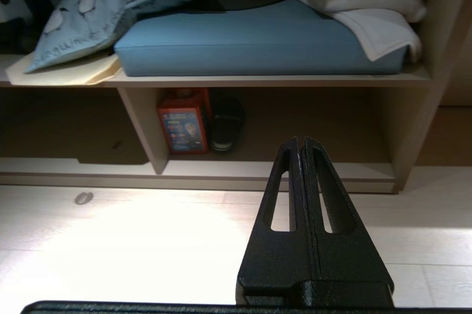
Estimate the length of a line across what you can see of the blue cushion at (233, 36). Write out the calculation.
Real span ~ 57.0 cm
Edge pixels: (121, 38), (354, 35)
Span in pixels = sqrt((354 - 121)**2 + (38 - 35)**2) = 233 px
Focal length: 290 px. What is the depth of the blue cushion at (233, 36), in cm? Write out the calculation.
Distance = focal length * real span / span in pixels = 290 * 57.0 / 233 = 70.9 cm
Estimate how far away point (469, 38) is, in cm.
106.7
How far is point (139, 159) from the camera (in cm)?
103.1
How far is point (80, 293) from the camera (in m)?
0.777
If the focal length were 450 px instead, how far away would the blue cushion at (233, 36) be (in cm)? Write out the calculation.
Distance = focal length * real span / span in pixels = 450 * 57.0 / 233 = 110.1 cm
